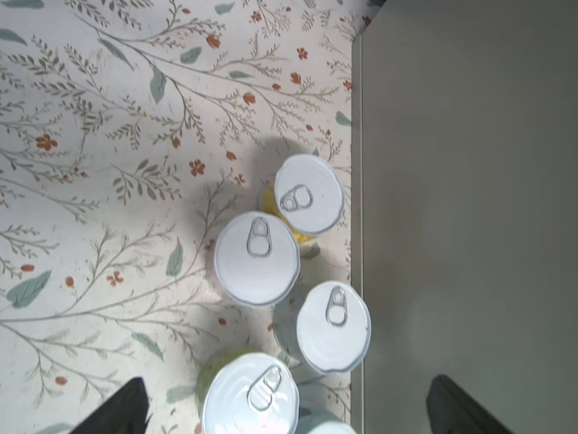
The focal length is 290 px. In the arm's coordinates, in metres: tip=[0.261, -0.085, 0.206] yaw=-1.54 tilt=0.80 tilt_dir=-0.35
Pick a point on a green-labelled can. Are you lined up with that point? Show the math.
Green-labelled can: at (250, 409)
Spot straight below the gripper: (209, 341)
Offset right in the picture ≈ 0.025 m
Offset up in the picture ≈ -0.041 m
Picture right, in the arm's axes = (cos(yaw), sin(yaw)) = (cos(-1.54), sin(-1.54)) = (0.031, -1.000)
Picture up, in the arm's axes = (-sin(yaw), cos(yaw)) = (1.000, 0.031)
Move = offset right × picture right + offset up × picture up = 0.025 × (0.031, -1.000) + (-0.041) × (1.000, 0.031) = (-0.040, -0.026) m
Goal = tip + move = (0.261, -0.085) + (-0.040, -0.026) = (0.221, -0.111) m
Length of the move = √((-0.040)² + (-0.026)²) = 0.048 m
Lined up (within 0.02 m)? 0.048 ≥ 0.02, so no
